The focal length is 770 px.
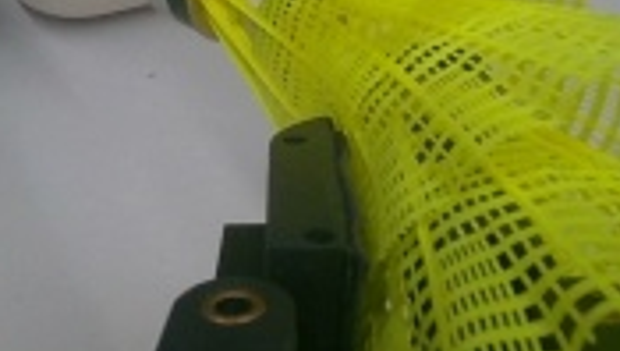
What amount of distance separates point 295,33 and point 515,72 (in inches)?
1.46

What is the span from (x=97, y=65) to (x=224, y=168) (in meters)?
0.074

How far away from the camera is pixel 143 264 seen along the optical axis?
0.738ft

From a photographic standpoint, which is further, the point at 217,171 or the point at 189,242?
the point at 217,171

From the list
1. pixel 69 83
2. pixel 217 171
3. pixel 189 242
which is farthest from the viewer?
pixel 69 83

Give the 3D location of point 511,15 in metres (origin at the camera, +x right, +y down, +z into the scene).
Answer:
(0.026, -0.021, 0.099)

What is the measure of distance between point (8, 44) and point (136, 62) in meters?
0.051

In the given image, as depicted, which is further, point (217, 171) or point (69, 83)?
point (69, 83)

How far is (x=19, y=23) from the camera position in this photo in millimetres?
306

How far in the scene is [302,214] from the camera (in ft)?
0.261

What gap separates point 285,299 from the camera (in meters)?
0.071

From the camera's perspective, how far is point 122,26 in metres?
0.308

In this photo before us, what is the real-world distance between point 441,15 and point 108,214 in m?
0.162

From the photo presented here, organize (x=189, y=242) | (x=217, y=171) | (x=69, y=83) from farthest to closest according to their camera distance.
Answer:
(x=69, y=83) > (x=217, y=171) > (x=189, y=242)

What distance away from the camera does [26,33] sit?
30.2 cm

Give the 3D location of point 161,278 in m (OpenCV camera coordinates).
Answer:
(-0.043, 0.029, 0.222)

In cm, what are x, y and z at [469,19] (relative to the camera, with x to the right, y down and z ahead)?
(2.1, -2.0, 9.9)

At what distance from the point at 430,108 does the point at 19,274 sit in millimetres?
167

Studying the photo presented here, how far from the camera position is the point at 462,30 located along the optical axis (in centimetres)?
9.7

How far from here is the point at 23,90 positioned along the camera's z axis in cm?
27.7

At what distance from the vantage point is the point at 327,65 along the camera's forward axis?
10.7 centimetres
